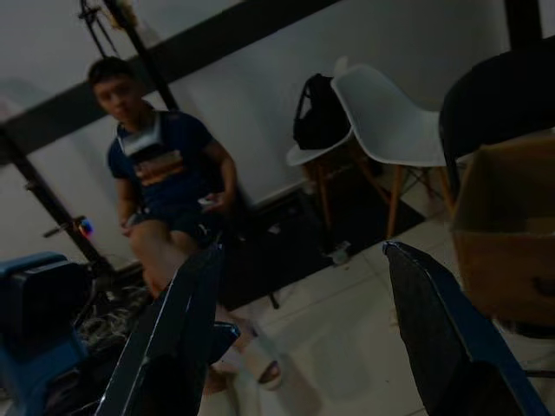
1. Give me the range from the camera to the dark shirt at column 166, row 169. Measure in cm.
Roughly 137.7 centimetres
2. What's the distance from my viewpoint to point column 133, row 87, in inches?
Roughly 50.9 inches
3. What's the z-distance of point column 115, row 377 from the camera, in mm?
Roughly 69 millimetres
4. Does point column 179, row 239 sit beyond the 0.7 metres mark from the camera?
Yes
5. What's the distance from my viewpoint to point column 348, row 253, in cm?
Roughly 149.5 centimetres
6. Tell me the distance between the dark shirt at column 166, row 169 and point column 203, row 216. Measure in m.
Roughly 0.243 metres
